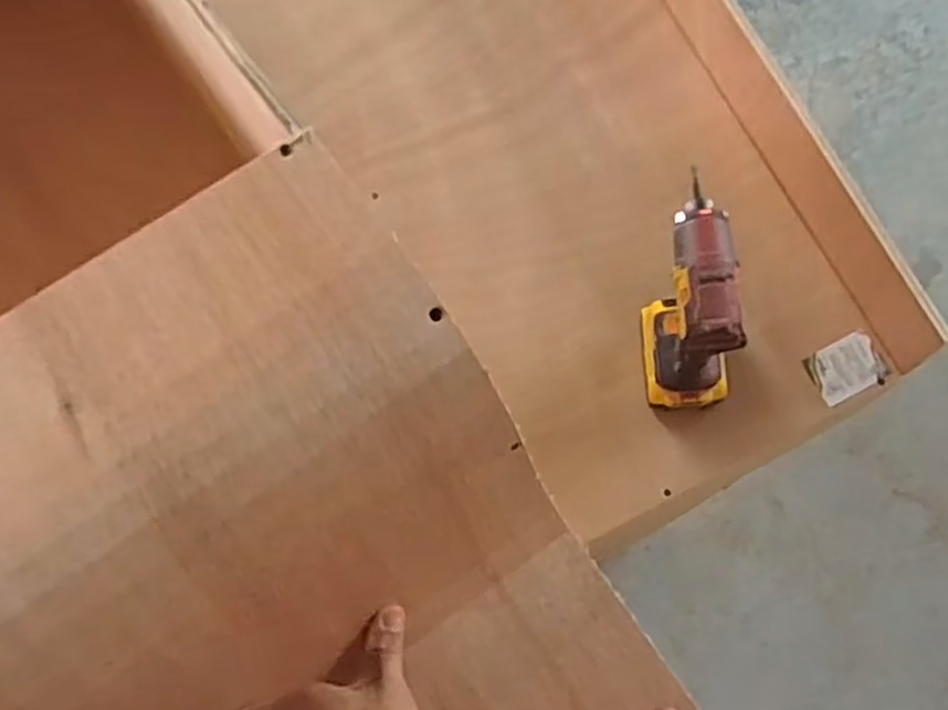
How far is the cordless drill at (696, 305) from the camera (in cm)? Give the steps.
Endpoints: (695, 167), (693, 409)
Physical size: about 22.9 cm
Apparent size = sqrt((695 - 693)^2 + (409 - 167)^2) = 242 px
Focal length: about 790 px
Depth = focal length * physical size / apparent size = 790 * 22.9 / 242 = 74.8 cm
